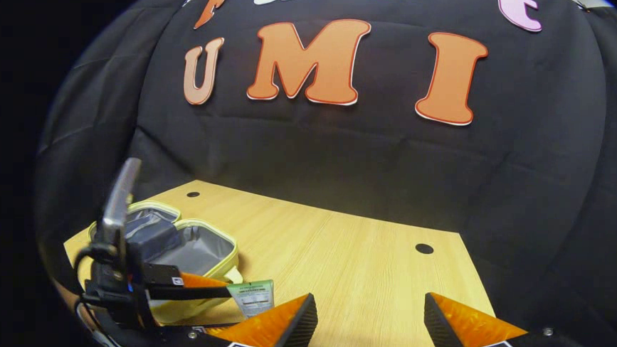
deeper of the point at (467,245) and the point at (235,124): point at (235,124)
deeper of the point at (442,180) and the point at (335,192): point at (335,192)
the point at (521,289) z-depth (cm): 46.4
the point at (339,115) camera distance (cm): 61.0
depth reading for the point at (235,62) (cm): 68.4
